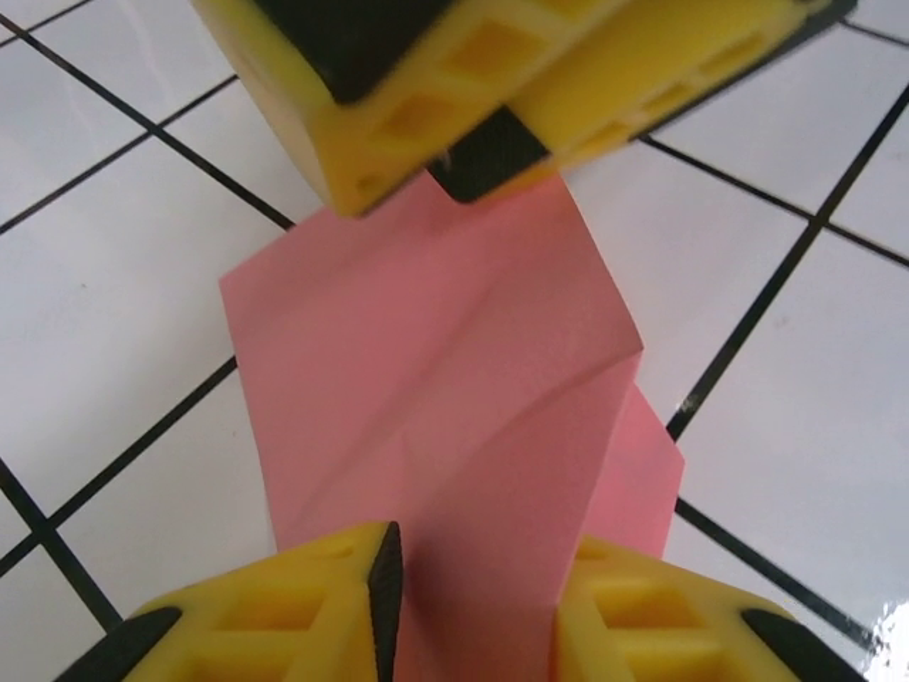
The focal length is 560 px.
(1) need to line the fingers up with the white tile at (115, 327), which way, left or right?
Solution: I'd say left.
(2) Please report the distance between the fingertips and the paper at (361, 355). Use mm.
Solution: Looks like 64 millimetres.
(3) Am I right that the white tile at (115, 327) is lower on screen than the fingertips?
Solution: No.
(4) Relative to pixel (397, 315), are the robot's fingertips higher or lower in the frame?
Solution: In the frame, the robot's fingertips appear lower than pixel (397, 315).
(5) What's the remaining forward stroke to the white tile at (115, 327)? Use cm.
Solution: 7.6 centimetres more.
